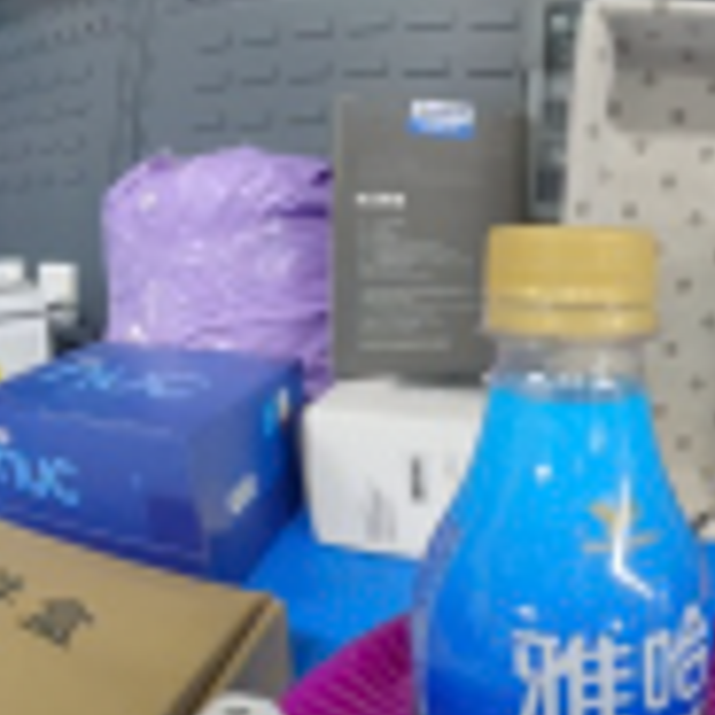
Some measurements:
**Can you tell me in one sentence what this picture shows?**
A slightly blurry close-up of a cluttered surface with several boxes, a crumpled purple bundle and a drink bottle in front of a dark slotted panel.

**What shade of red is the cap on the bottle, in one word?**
Gold, not red.

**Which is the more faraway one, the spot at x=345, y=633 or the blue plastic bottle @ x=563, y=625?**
the spot at x=345, y=633

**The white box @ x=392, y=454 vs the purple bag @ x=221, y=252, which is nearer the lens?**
the white box

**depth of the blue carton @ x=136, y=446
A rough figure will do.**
35 cm

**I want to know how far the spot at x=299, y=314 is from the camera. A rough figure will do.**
51 cm

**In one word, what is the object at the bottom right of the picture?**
Bottle

